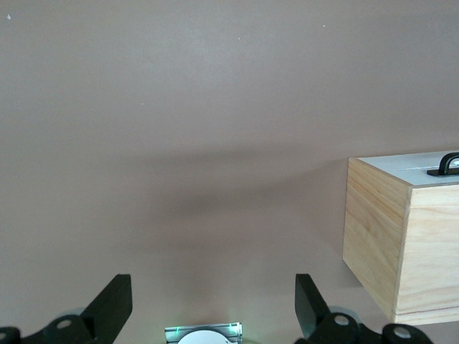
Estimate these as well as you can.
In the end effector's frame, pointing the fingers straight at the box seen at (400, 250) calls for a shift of 28 centimetres to the right and 8 centimetres down.
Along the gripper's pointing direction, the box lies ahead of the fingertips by 27 centimetres.
